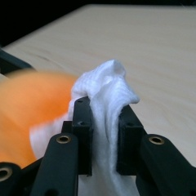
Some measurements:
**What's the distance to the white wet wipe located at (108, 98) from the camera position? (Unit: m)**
Depth: 0.088 m.

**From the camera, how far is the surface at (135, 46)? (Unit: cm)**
That's 35.6 cm.

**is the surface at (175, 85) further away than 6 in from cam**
Yep.

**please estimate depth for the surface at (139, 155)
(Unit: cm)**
Its depth is about 7.4 cm.

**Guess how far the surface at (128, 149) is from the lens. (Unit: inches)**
3.0 in, roughly.

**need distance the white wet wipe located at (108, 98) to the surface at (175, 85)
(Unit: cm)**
Just about 19.4 cm.

